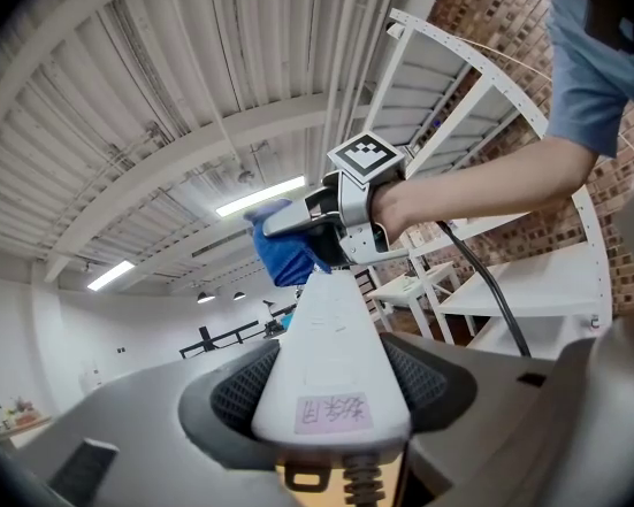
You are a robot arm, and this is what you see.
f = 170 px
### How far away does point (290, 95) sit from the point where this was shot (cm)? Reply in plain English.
Its depth is about 143 centimeters.

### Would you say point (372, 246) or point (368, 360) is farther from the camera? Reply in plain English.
That would be point (372, 246).

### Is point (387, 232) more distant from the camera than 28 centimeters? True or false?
False.

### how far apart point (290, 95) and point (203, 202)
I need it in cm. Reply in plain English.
About 194 centimeters apart.

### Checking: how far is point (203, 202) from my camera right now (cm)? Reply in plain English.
Its depth is about 236 centimeters.

